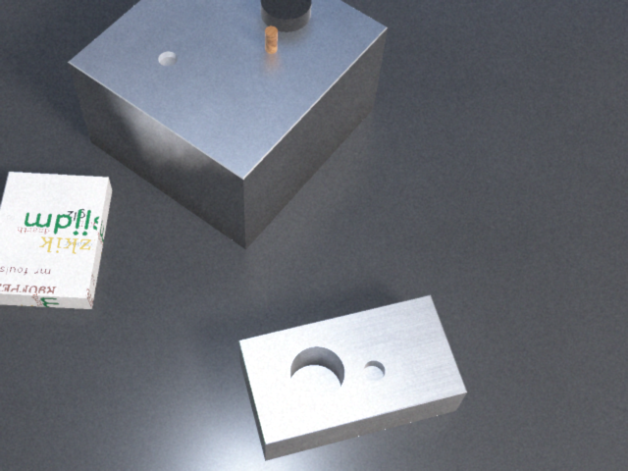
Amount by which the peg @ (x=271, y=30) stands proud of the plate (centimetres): 1.3 cm
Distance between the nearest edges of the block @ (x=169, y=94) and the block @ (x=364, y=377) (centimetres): 5.9 cm
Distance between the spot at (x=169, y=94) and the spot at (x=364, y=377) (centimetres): 16.2 cm
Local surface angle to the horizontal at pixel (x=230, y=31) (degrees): 0 deg
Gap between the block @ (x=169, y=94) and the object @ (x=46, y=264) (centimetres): 1.6 cm
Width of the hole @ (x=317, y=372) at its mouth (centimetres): 2.5 cm
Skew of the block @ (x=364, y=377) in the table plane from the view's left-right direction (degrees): 16 deg
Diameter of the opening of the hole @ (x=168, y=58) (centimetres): 0.9 cm
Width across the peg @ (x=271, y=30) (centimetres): 0.6 cm
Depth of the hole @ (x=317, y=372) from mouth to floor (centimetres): 2.4 cm
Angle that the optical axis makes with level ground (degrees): 61 deg
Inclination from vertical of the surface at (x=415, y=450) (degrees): 90 deg
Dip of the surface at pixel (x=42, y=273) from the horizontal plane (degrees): 0 deg
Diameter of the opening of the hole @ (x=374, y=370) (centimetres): 1.0 cm
